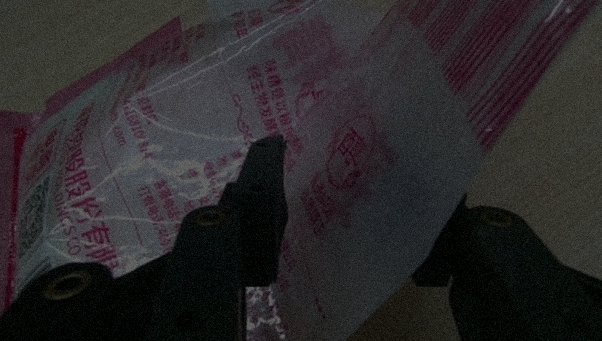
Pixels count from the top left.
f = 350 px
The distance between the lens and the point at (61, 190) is 4.2 in.
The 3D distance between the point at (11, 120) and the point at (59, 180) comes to 3.4 in.
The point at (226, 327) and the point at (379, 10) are 6.3 in apart.
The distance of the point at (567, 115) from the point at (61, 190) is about 6.8 in.
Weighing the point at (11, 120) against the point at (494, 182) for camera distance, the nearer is the point at (494, 182).
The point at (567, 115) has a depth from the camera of 4.8 in.
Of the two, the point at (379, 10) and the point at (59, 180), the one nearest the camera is the point at (59, 180).
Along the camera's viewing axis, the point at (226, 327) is 1.7 in out.
